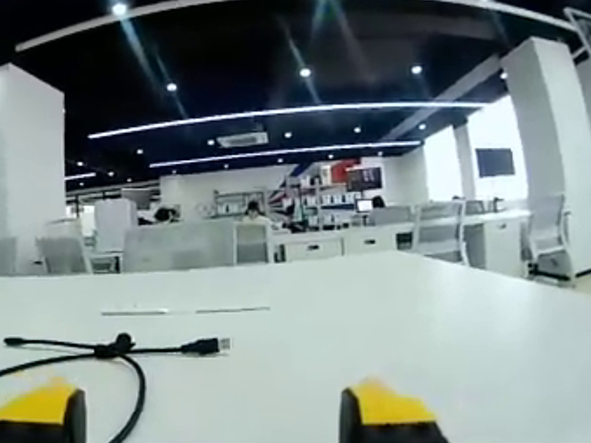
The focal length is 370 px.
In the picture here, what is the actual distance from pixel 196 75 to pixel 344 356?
446.7 centimetres

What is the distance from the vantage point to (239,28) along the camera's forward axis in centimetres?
334.8

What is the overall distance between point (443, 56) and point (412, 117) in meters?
1.673

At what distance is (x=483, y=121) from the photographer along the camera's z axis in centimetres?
604.7

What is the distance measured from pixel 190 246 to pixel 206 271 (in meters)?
0.169

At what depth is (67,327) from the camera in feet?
1.511

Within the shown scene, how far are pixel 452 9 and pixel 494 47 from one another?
1224 mm

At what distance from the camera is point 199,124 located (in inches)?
206.42

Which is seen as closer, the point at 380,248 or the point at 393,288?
the point at 393,288

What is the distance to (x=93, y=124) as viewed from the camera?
477.4 centimetres

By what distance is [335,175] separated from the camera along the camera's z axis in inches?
222.72

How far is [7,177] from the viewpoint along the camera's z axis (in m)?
2.260

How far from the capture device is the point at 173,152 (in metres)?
5.152

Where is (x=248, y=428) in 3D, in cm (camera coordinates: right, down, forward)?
(-2.5, 13.9, 21.9)

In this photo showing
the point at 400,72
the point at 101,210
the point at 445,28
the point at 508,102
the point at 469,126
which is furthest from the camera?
the point at 469,126

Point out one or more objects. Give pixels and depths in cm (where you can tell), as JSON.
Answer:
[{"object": "black charging cable", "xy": [115, 347]}, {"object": "white desk", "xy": [483, 346], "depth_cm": 31.5}]

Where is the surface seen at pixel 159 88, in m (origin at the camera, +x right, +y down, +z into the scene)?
(-1.685, -1.733, 4.253)
